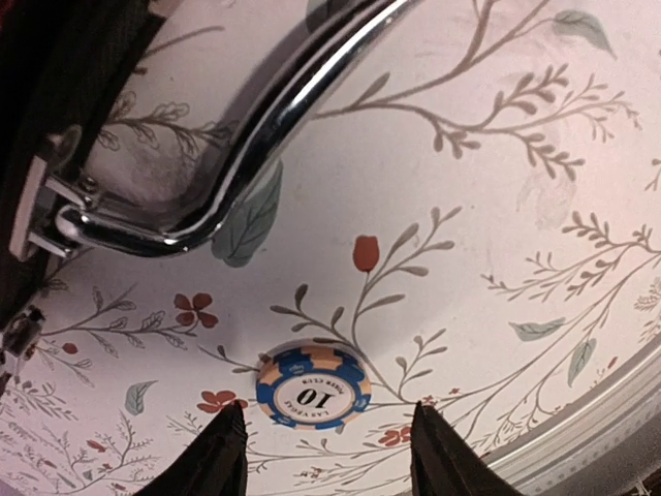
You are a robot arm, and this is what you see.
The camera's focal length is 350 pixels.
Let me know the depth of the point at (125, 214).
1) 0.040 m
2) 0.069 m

2

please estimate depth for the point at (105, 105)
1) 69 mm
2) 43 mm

1

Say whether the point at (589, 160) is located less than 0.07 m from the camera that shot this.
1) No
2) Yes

1

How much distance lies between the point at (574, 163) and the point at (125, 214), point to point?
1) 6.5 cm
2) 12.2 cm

2

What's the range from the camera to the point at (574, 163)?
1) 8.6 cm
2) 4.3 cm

1

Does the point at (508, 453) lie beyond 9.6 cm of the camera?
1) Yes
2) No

1

